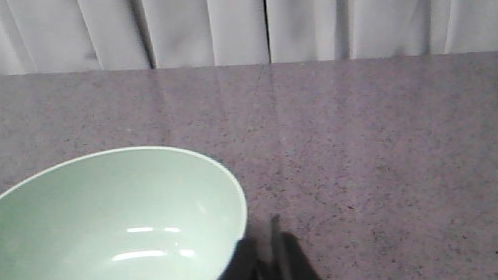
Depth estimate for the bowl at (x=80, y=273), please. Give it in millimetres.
About 400 millimetres

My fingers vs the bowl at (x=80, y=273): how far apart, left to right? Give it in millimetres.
149 millimetres left

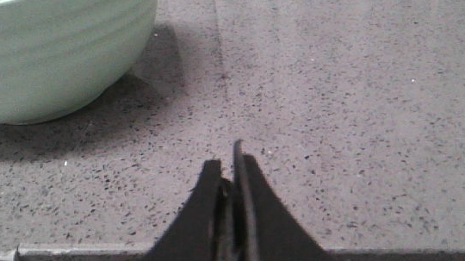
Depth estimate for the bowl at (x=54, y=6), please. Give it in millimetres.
About 206 millimetres

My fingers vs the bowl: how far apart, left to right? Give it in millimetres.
85 millimetres left

